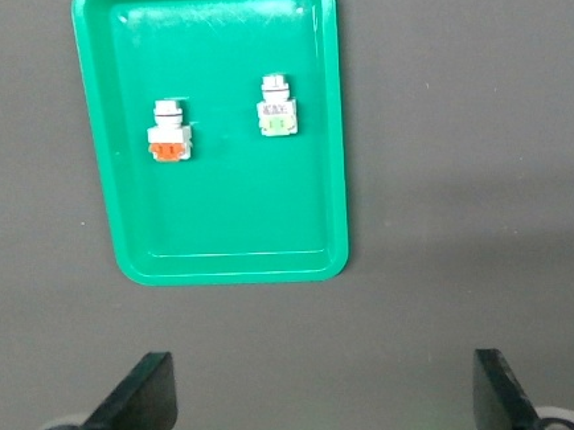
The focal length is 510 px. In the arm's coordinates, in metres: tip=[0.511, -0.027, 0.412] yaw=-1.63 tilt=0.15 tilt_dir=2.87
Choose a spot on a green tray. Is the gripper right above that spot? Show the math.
Green tray: pixel (250, 211)
Where the gripper would land: (360, 158)
Gap right in the image ~ -0.128 m
Gap up in the image ~ -0.058 m
Image right, in the arm's axes = (cos(yaw), sin(yaw)) = (cos(-1.63), sin(-1.63)) = (-0.059, -0.998)
Image up, in the arm's axes = (-sin(yaw), cos(yaw)) = (0.998, -0.059)
Move = gap right * image right + gap up * image up = -0.128 * (-0.059, -0.998) + (-0.058) * (0.998, -0.059) = (-0.050, 0.131) m
Target = tip + move = (0.511, -0.027) + (-0.050, 0.131) = (0.461, 0.104) m
Length of the move = sqrt((-0.050)**2 + 0.131**2) = 0.140 m
Lined up (within 0.02 m)? 0.140 >= 0.02, so no
